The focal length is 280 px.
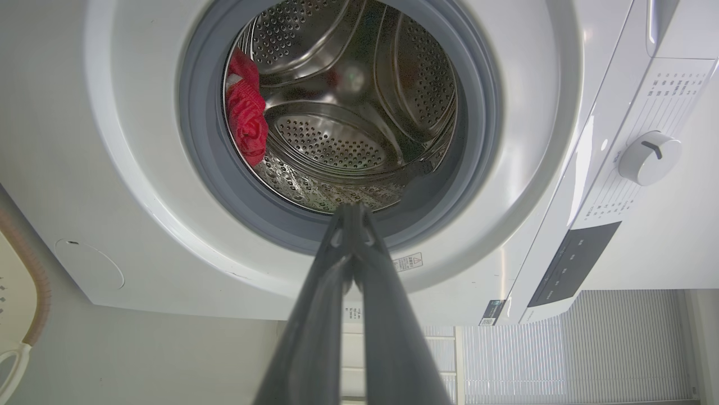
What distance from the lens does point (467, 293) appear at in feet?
1.321

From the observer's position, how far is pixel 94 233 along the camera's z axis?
372 mm

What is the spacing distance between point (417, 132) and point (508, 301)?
0.425 meters

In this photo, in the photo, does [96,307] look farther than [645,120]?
Yes

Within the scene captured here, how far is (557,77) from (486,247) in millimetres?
209

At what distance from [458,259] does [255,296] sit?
30.5 centimetres

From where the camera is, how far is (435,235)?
37.1 centimetres

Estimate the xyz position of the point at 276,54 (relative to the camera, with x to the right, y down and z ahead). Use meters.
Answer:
(-0.182, -0.314, 0.613)

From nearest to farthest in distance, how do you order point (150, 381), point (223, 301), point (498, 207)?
point (498, 207), point (223, 301), point (150, 381)

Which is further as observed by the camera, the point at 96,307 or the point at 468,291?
the point at 96,307

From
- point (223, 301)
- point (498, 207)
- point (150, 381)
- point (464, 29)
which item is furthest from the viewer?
point (150, 381)

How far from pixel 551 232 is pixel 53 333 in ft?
2.536

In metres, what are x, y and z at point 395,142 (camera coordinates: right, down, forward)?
(0.095, -0.137, 0.706)

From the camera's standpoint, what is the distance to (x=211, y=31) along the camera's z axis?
25.4cm

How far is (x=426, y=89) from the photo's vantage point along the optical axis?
0.627 meters

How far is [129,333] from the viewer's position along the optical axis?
1.920 ft

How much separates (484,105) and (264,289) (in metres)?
0.378

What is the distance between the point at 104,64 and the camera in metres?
0.265

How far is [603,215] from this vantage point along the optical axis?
336mm

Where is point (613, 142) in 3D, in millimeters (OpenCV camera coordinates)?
(266, -56, 279)

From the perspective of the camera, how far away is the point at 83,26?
23.5 cm

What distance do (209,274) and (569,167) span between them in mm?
479

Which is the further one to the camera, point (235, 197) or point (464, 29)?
point (235, 197)
